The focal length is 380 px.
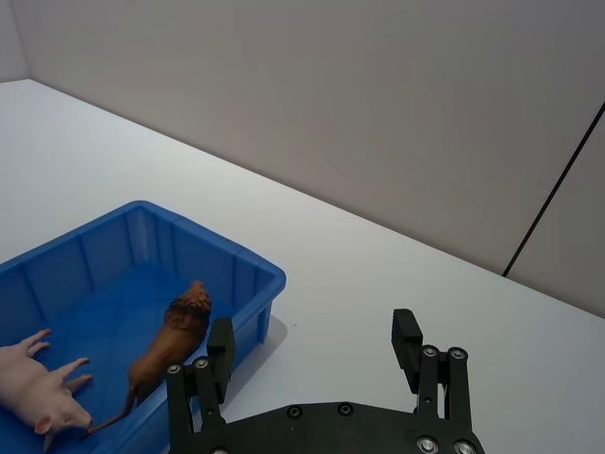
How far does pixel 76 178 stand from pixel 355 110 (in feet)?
1.276

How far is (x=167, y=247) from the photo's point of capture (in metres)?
0.374

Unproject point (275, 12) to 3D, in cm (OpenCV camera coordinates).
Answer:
(-3.4, -26.8, 47.0)

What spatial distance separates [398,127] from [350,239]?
149mm

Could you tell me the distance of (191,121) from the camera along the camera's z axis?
627 millimetres

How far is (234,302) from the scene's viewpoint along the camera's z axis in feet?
1.175

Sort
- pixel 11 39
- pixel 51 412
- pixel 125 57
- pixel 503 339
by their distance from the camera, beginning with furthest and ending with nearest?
pixel 11 39
pixel 125 57
pixel 503 339
pixel 51 412

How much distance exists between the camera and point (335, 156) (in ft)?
1.705

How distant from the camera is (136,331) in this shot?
0.331 meters

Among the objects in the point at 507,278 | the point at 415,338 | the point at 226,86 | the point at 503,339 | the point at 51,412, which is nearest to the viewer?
the point at 415,338

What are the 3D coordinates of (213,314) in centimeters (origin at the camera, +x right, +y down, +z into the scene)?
(-8.4, 8.3, 35.7)

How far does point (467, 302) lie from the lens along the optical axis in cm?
42.0

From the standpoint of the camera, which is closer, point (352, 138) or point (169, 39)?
point (352, 138)

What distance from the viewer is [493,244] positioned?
18.16 inches

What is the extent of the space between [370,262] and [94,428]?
0.312 m

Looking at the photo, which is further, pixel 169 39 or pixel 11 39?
pixel 11 39

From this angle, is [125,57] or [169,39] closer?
[169,39]

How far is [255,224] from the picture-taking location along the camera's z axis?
0.488 meters

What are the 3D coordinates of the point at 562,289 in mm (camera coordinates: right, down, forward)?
(305, 74, 442)

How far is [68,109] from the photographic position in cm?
69.3

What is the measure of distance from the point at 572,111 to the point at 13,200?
2.074 ft

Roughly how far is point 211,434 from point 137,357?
0.234m

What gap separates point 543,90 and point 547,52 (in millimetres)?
34
